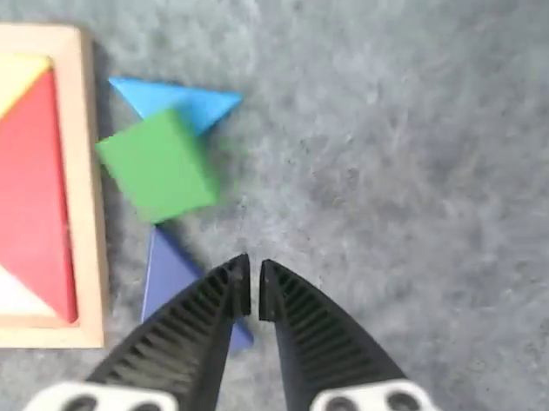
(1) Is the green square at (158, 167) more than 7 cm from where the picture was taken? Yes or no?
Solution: yes
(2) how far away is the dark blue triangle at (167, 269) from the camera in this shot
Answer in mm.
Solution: The depth is 154 mm.
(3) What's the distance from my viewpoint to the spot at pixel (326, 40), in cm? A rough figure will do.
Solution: 14 cm, roughly.
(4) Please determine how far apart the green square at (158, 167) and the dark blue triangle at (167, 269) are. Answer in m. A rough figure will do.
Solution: I'd say 0.04 m.
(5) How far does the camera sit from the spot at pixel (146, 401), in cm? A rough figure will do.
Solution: Its depth is about 7 cm.
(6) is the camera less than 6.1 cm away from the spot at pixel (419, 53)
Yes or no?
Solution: no
